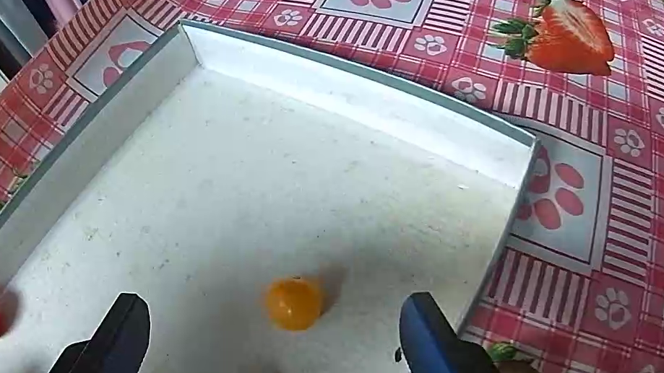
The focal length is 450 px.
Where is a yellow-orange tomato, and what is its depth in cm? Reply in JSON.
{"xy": [293, 301], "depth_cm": 16.4}
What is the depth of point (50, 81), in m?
0.26
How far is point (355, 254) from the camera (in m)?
0.18
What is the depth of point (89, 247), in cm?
21.9
